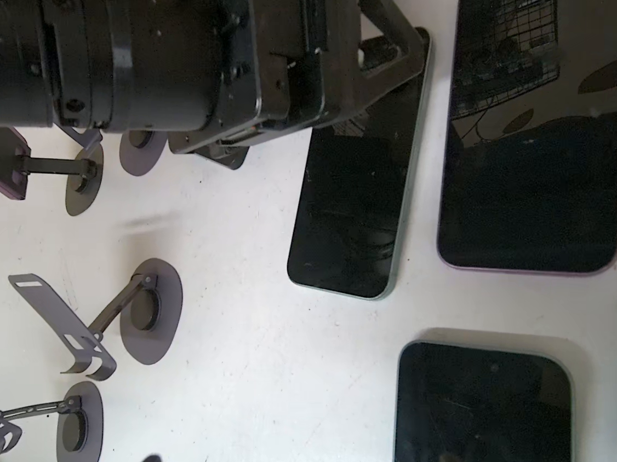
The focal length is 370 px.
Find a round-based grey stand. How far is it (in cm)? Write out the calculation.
Location: (147, 321)
Endpoints: (135, 358), (168, 263)
Size in the image = sqrt((168 - 135)^2 + (358 - 263)^2) = 101 px
Real size: about 8.2 cm
Depth = focal length * real size / size in the image = 370 * 8.2 / 101 = 30.0 cm
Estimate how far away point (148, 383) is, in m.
0.30
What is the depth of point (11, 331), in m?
0.48
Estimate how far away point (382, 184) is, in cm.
21.0
